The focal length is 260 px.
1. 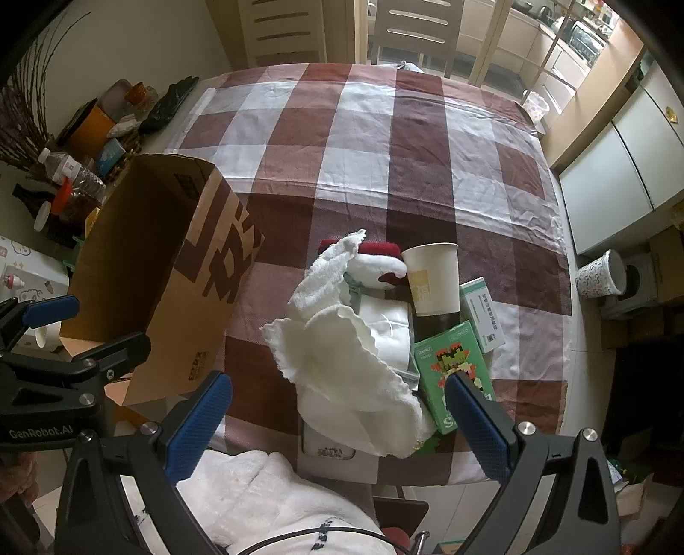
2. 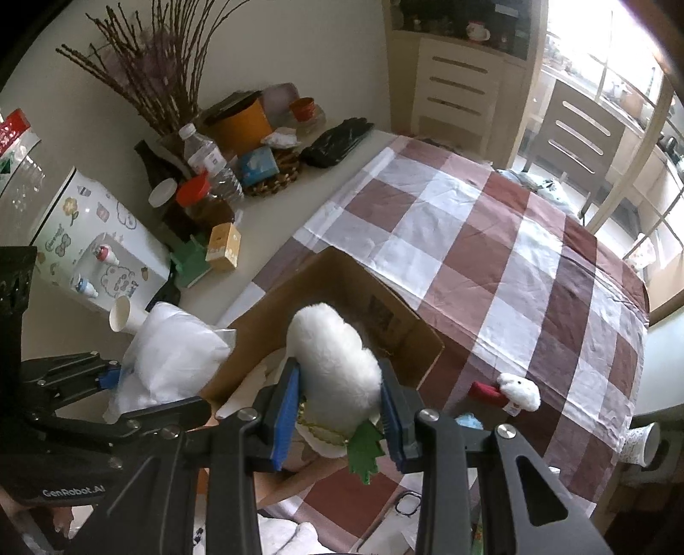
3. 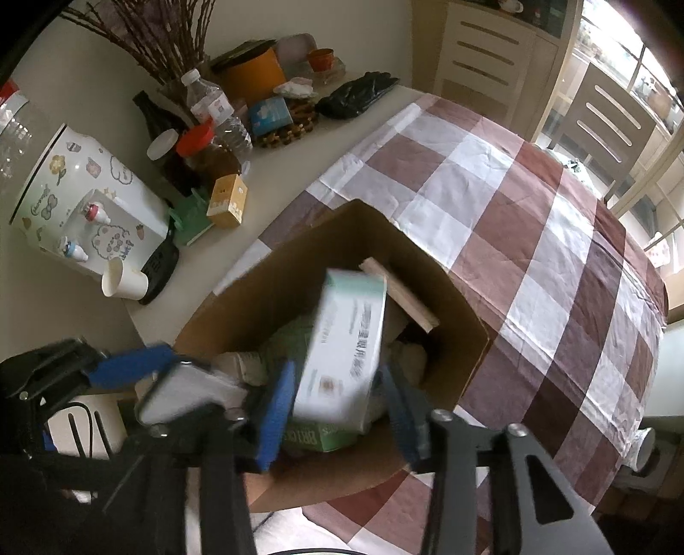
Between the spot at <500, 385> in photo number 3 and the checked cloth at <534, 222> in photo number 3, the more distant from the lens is the checked cloth at <534, 222> in photo number 3.
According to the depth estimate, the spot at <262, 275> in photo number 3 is 193 millimeters from the camera.
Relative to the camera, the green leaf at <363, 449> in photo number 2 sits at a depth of 100 millimeters.
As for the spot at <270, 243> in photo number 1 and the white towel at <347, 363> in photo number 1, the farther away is the spot at <270, 243> in photo number 1.
